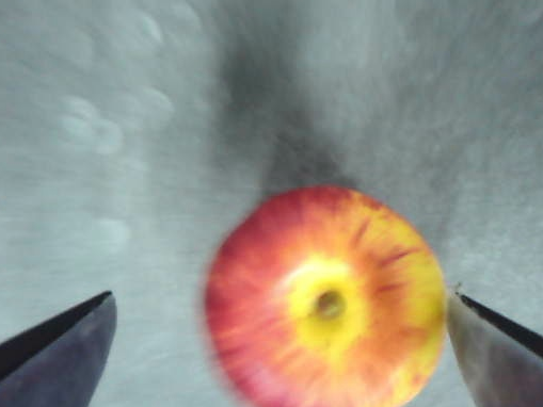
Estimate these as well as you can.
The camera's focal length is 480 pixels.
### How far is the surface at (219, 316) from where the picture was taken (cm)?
Roughly 13.2 centimetres from the viewpoint.

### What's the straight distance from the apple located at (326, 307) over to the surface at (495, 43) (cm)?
Close to 12.3 centimetres.

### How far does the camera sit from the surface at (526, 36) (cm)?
The depth is 17.9 centimetres.

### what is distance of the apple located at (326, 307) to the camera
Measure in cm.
The apple located at (326, 307) sits about 13.0 centimetres away.

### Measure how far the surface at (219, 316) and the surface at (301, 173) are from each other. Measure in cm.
I'd say 7.7 centimetres.

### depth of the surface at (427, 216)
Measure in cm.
Its depth is about 18.7 centimetres.

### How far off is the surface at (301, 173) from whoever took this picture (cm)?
It's 19.0 centimetres away.

